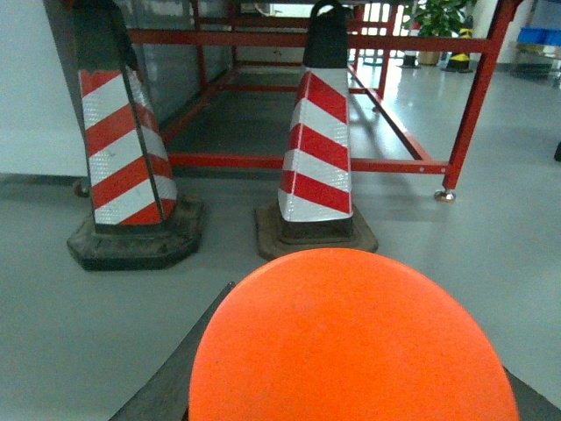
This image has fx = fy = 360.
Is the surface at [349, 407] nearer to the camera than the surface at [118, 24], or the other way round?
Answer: the surface at [349, 407]
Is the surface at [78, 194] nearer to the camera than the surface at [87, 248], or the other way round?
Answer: the surface at [87, 248]
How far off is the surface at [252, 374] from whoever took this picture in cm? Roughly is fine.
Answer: 8 cm
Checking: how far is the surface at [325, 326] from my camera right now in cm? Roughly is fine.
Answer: 8 cm
